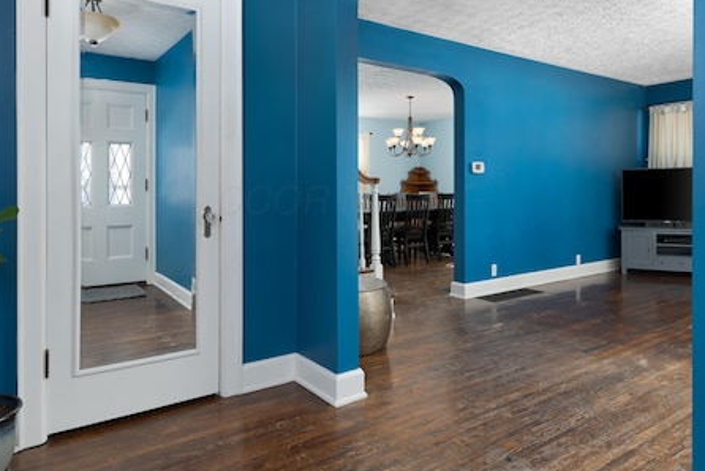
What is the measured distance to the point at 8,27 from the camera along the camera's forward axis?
191 centimetres

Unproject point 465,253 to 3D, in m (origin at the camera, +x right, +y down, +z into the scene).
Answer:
(1.13, 0.17, 5.03)

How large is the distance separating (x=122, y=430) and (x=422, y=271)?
5028 millimetres

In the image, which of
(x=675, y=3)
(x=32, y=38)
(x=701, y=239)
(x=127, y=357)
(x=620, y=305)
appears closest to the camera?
(x=701, y=239)

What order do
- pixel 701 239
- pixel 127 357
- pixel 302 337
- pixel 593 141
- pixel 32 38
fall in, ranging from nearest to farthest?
pixel 701 239 → pixel 32 38 → pixel 127 357 → pixel 302 337 → pixel 593 141

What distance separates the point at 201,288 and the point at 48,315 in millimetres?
702

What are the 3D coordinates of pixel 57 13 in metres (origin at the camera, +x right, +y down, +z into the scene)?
(-1.31, -0.99, 2.01)

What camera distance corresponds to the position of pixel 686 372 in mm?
3081

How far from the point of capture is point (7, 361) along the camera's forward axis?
202 cm

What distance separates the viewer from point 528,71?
18.0ft

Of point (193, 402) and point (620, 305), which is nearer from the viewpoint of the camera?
point (193, 402)

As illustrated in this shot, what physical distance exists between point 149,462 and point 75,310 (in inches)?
29.3

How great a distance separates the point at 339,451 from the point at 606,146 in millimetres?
5945

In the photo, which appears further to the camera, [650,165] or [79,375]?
[650,165]

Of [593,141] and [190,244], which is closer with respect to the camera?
[190,244]

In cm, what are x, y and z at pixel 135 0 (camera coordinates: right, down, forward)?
(-106, -114, 222)

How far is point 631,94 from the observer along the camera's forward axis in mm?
6849

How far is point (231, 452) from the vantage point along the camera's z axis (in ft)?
6.75

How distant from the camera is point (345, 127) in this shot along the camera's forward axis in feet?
8.26

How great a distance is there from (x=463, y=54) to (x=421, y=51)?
60cm

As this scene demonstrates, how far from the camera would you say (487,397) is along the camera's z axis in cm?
268

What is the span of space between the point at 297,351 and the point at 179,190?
1.14 meters

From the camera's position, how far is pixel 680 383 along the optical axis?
2932mm
